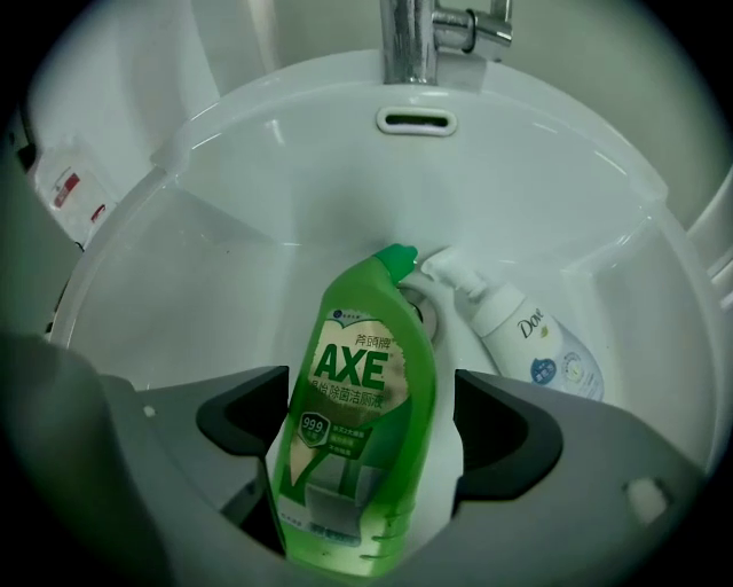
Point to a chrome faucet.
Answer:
[418, 34]

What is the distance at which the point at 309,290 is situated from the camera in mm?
162

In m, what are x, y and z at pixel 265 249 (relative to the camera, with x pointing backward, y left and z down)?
(-0.181, 0.119, -0.045)

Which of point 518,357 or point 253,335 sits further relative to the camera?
point 253,335

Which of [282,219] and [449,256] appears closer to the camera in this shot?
[449,256]

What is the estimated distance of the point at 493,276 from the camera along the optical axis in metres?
0.141

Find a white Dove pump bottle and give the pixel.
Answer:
[541, 343]

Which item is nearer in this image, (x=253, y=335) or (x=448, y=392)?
(x=448, y=392)

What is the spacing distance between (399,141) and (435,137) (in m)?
0.026

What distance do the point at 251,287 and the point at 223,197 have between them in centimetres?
10.6

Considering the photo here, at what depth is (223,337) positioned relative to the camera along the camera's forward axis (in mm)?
151

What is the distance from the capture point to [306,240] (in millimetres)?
174

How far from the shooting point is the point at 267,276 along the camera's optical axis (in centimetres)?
17.2

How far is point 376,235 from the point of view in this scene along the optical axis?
0.159 m

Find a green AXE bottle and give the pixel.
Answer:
[360, 412]

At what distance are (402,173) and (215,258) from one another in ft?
0.807

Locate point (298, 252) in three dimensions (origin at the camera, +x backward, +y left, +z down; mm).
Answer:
(-177, 75, -38)

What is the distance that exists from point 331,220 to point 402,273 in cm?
8.3

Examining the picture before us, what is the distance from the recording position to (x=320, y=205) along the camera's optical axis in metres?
0.146

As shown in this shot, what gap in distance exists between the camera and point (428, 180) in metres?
0.117
